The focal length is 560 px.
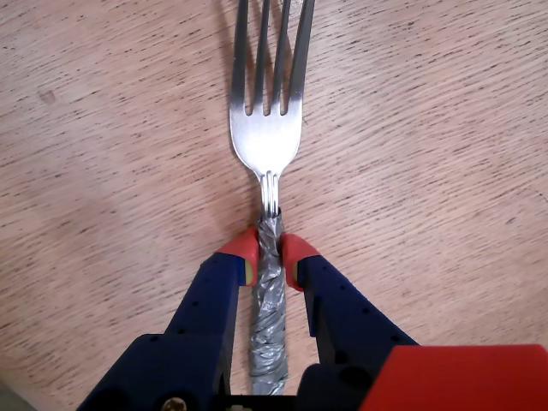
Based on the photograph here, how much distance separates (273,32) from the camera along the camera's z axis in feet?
0.562

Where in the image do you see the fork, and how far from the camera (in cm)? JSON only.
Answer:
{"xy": [265, 141], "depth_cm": 17.9}

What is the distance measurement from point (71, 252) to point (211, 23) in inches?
3.47

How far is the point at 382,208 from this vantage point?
0.673 feet

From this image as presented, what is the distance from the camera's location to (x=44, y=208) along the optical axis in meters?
0.177

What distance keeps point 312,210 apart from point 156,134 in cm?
6.0

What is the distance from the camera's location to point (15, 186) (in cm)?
17.2

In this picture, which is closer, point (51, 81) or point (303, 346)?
point (51, 81)

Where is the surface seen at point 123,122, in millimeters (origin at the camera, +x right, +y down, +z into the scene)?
(-53, -25, 172)

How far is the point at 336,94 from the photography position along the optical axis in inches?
7.26

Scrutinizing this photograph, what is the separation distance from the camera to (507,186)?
0.214 m

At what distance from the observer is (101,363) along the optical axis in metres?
0.205

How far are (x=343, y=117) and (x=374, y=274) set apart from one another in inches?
2.53

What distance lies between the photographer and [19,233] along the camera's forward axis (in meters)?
0.178

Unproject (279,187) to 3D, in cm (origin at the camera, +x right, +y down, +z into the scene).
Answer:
(-0.5, -0.5, 19.3)

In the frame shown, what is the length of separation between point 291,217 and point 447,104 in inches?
2.67
